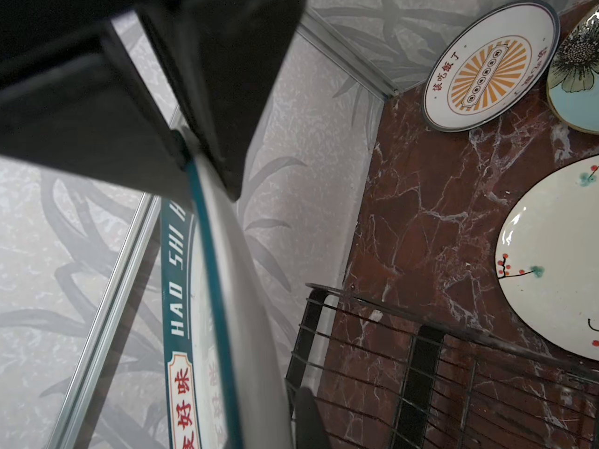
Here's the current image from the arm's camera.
[request] If I'm looking through this camera, how far away is pixel (489, 321)?
[reply] 40.0 centimeters.
[request] If I'm looking through this camera, how far away is pixel (567, 127)?
[reply] 40.5 centimeters.
[request] If I'm looking through this camera, how far away is pixel (528, 111)?
[reply] 45.1 centimeters.
[request] If I'm looking through this camera, how far away is pixel (55, 83)?
[reply] 3.5 centimeters.
[request] If I'm looking through this camera, how far away is pixel (584, 60)?
[reply] 40.5 centimeters.
[request] If I'm looking through this camera, how far away is pixel (500, 334)?
[reply] 38.6 centimeters.
[request] What is the distance between pixel (567, 127) and pixel (528, 111), measured point to point?
[reply] 5.9 centimeters.
[request] If you stretched a string from pixel (584, 60) straight to pixel (55, 83), how long would it be?
[reply] 55.8 centimeters.
